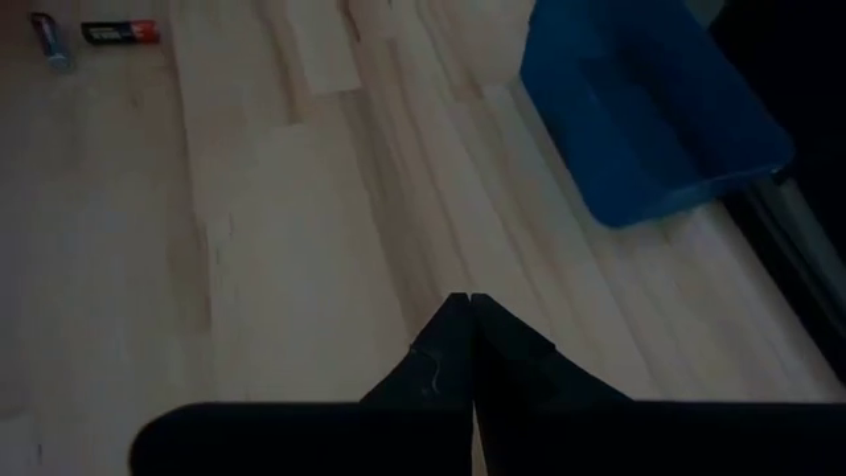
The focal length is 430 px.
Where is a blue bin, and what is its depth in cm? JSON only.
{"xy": [665, 131], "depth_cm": 36.3}
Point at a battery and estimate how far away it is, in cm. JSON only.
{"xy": [134, 32], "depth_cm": 32.4}
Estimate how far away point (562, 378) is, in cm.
6.3
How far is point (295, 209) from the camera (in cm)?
29.2
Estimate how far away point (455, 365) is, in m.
0.067
